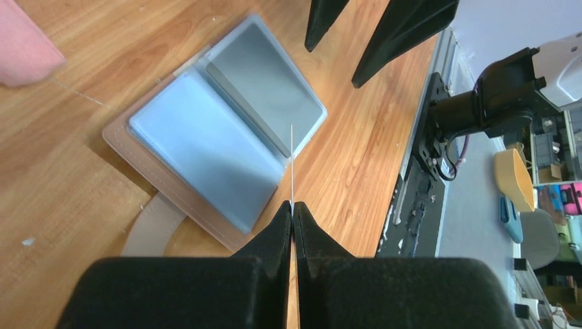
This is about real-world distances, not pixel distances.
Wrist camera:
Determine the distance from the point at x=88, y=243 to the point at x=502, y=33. 78.2 centimeters
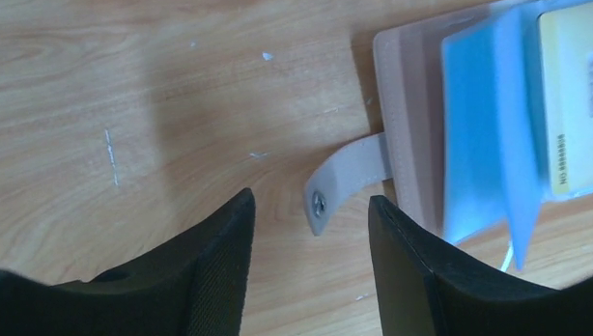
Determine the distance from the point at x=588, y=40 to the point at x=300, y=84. 12.8 centimeters
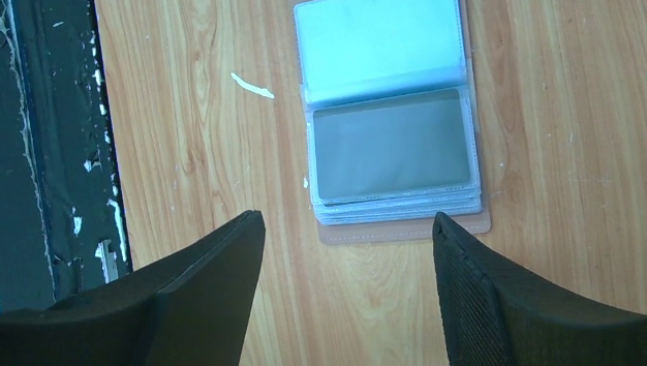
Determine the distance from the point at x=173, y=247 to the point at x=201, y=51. 13.5 centimeters
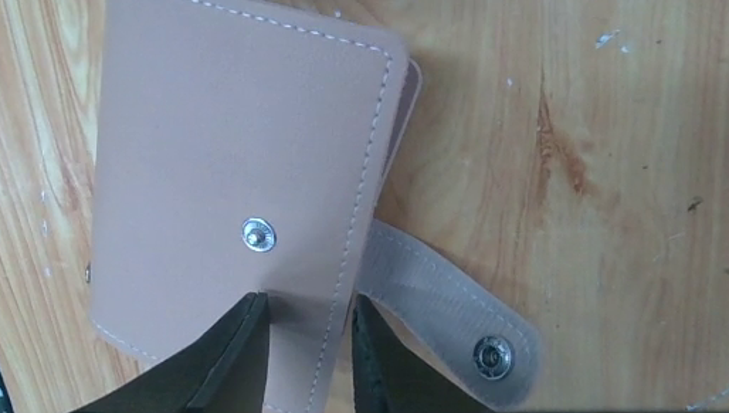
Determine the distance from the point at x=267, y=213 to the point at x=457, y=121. 5.0 centimeters
